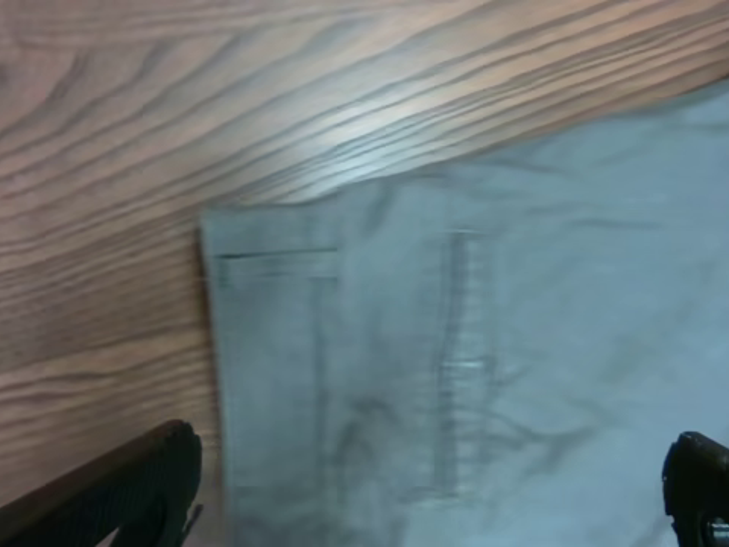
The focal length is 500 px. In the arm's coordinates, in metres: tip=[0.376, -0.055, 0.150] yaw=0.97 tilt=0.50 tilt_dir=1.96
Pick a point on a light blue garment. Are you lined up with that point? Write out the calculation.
Light blue garment: at (621, 283)
Spot straight below the gripper: (343, 327)
Offset right in the image: about 0.166 m
Offset up in the image: about 0.022 m
Image right, in the arm's axes = (cos(yaw), sin(yaw)) = (cos(0.97), sin(0.97)) = (0.565, 0.825)
Image up, in the arm's axes = (-sin(yaw), cos(yaw)) = (-0.825, 0.565)
Move = offset right * image right + offset up * image up = 0.166 * (0.565, 0.825) + 0.022 * (-0.825, 0.565) = (0.076, 0.149) m
Target = tip + move = (0.376, -0.055) + (0.076, 0.149) = (0.452, 0.094) m
Length of the move = sqrt(0.076^2 + 0.149^2) = 0.167 m
Lined up (within 0.02 m)? 0.167 >= 0.02, so no
